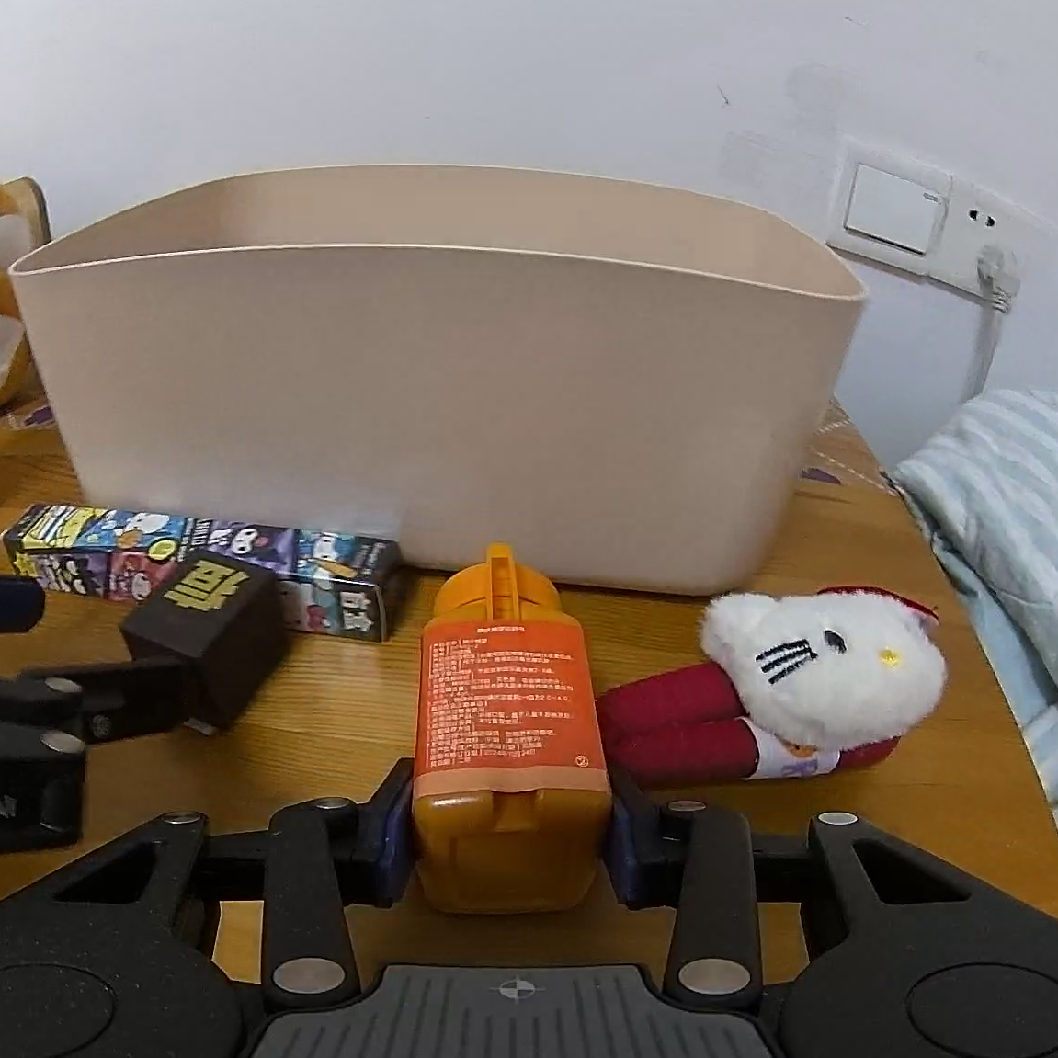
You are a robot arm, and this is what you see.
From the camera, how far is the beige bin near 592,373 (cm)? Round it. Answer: Relative to the camera, the beige bin near 592,373 sits at a depth of 17 cm.
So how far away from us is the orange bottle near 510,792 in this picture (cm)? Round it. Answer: Looking through the camera, the orange bottle near 510,792 is about 11 cm away.
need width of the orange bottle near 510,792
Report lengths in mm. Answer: The real width of the orange bottle near 510,792 is roughly 31 mm.
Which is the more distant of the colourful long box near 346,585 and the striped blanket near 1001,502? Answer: Comparing the colourful long box near 346,585 with the striped blanket near 1001,502, the object at greater depth is the striped blanket.
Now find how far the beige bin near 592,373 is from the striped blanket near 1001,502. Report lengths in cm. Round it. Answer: The distance of the striped blanket near 1001,502 from the beige bin near 592,373 is about 24 cm.
